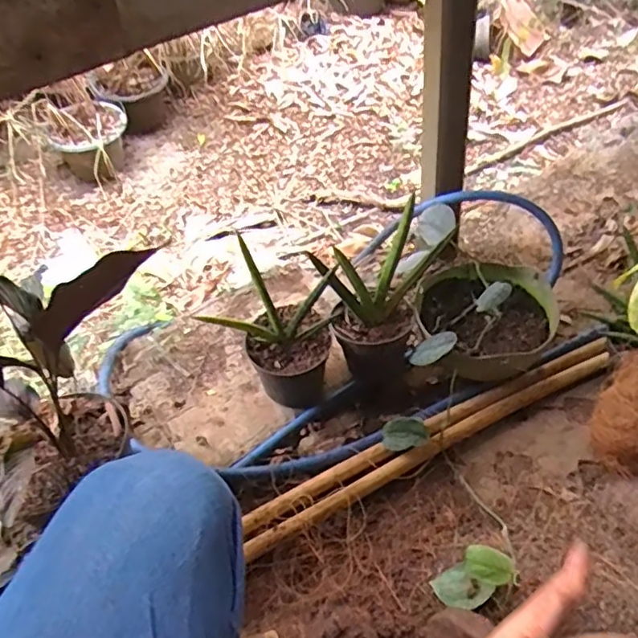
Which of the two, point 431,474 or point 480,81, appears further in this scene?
point 480,81

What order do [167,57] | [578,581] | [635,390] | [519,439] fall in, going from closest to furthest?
[578,581] < [635,390] < [519,439] < [167,57]

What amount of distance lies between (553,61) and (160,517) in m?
2.563

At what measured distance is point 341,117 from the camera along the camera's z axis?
222.0 cm

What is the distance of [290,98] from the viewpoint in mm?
2309

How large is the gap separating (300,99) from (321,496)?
188.7 cm

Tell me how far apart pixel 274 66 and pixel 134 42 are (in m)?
2.176

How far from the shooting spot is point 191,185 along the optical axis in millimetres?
2014

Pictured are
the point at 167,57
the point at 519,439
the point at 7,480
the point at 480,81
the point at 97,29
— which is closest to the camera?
the point at 97,29

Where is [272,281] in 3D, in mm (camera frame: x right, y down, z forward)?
(-88, -71, 1124)

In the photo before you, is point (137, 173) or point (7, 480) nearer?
point (7, 480)

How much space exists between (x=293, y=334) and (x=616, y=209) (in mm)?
769

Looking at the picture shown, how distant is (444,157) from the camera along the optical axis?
98.4 centimetres

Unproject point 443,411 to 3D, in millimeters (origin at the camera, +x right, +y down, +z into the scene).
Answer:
(178, 133, 841)

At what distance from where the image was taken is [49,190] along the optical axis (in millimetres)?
1983

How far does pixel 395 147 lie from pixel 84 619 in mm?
1930

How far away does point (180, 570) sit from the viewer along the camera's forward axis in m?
0.343

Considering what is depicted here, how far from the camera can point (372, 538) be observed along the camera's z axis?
0.721 m

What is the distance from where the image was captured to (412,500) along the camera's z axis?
0.767 meters

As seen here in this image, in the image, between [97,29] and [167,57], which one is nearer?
[97,29]

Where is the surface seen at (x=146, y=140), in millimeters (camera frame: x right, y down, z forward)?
(-634, -657, 2160)

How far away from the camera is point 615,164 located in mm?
1294

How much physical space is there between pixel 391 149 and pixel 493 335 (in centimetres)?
134.5
